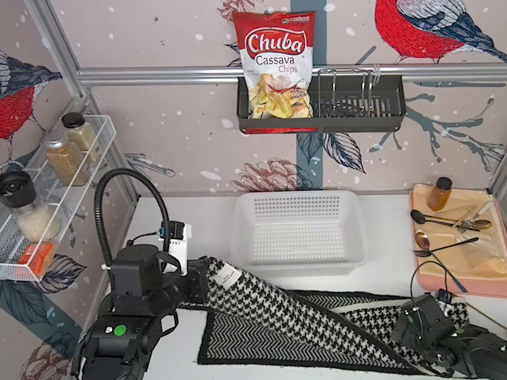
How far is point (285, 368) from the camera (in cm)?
87.3
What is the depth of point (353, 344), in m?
0.881
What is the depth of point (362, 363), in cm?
87.1
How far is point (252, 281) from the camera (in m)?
0.803
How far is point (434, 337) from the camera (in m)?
0.696
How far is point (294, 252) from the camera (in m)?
1.079
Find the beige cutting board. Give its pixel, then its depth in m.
(467, 236), 1.113 m
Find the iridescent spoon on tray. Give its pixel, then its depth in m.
(478, 222), 1.133 m
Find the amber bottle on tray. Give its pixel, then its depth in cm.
(438, 197), 114.6 cm
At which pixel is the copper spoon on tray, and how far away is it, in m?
(421, 238), 1.081 m
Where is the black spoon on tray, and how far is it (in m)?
(417, 216), 1.150 m
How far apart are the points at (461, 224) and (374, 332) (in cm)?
45.4
